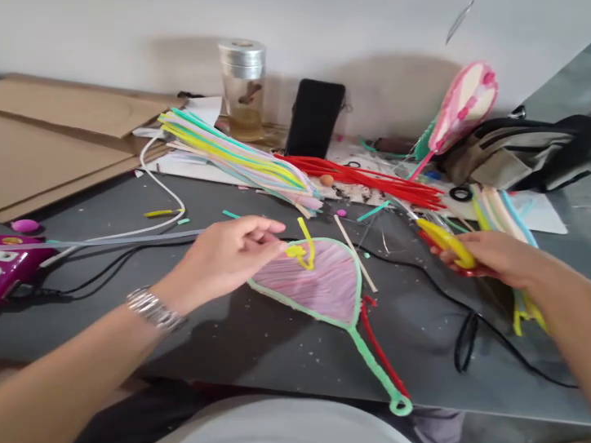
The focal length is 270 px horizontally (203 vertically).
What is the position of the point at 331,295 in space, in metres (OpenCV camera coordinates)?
(0.045, 0.125, 0.328)

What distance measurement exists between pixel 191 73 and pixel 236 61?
0.599ft

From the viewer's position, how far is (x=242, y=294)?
12.84 inches

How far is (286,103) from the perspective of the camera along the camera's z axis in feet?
1.795

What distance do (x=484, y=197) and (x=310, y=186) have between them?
31.3cm

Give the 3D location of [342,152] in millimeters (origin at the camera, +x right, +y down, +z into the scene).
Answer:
(96, -186, 564)

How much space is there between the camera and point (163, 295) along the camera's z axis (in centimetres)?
20.6

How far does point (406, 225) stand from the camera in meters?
0.443

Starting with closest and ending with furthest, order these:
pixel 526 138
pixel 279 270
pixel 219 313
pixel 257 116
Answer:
pixel 219 313 < pixel 279 270 < pixel 526 138 < pixel 257 116

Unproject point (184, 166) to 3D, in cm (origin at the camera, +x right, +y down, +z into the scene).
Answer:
(-19.0, -12.3, 46.4)

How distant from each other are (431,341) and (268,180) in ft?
1.189

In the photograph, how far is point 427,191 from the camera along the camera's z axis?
0.483 metres

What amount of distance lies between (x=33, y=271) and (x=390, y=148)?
0.616 metres

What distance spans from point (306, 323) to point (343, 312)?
0.049m

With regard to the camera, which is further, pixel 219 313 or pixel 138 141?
pixel 138 141

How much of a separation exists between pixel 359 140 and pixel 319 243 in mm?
344

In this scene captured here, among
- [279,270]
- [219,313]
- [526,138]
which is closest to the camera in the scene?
[219,313]

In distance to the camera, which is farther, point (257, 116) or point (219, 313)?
point (257, 116)

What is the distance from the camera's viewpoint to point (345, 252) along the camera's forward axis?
37.9cm

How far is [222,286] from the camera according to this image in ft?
0.703

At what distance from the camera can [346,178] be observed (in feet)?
1.587

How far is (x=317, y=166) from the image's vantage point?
48.3 cm
